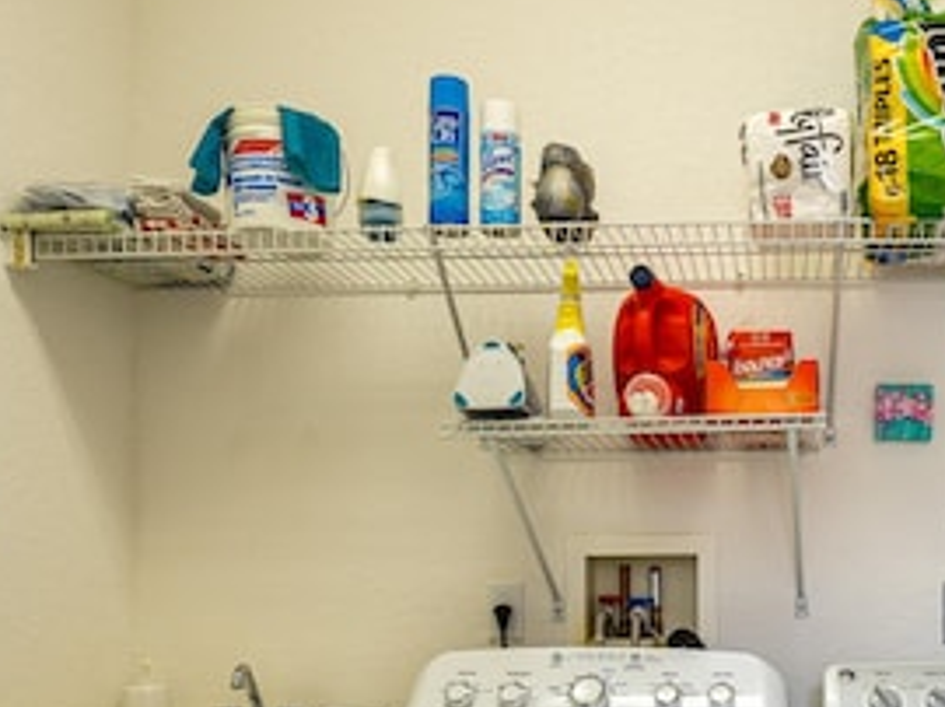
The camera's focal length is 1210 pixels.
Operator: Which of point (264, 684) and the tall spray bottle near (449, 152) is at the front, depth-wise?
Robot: tall spray bottle near (449, 152)
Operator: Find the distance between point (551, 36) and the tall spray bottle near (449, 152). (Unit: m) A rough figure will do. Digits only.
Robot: 0.5
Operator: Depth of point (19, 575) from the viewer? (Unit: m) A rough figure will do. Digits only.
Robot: 1.9
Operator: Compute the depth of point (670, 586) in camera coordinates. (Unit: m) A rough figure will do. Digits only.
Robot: 2.2
